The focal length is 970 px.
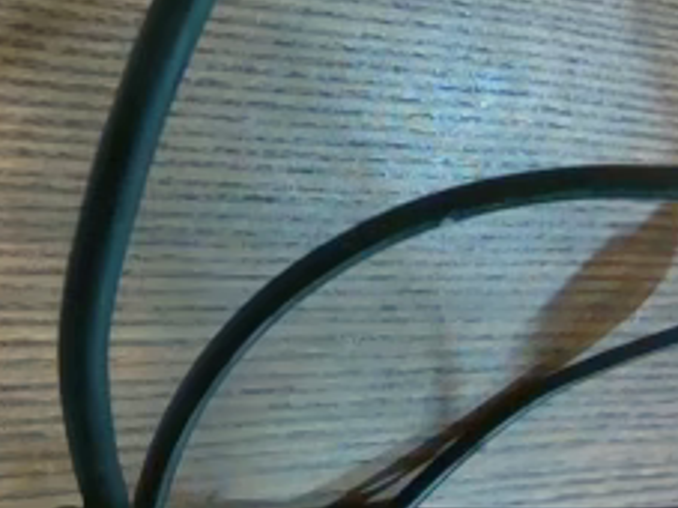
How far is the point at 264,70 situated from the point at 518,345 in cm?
7.3

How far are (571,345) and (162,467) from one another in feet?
0.284

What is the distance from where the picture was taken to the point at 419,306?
16.3cm

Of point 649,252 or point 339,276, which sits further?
point 649,252

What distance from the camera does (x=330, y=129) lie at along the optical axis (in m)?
0.142

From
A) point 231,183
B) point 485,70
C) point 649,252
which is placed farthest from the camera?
point 649,252

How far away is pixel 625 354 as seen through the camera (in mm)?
194

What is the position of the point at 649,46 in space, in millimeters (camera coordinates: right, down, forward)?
(51, -35, 174)

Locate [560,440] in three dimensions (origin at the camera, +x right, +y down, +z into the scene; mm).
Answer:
(40, 35, 193)

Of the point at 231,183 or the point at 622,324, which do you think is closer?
the point at 231,183

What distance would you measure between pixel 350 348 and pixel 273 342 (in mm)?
15

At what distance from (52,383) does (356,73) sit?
62mm

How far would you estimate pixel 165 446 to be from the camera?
13.1cm

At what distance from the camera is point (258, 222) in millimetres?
140

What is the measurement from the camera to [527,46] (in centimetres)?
15.9

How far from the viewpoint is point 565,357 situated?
7.36 inches

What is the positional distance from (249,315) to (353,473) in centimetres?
4.2

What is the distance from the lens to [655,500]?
21.6 centimetres

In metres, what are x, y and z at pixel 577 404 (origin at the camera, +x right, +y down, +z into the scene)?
(0.043, 0.028, 0.192)

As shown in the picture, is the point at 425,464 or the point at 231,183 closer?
the point at 231,183

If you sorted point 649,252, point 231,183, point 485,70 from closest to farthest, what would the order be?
point 231,183
point 485,70
point 649,252

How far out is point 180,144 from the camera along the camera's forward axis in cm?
12.9

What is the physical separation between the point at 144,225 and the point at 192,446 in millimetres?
36
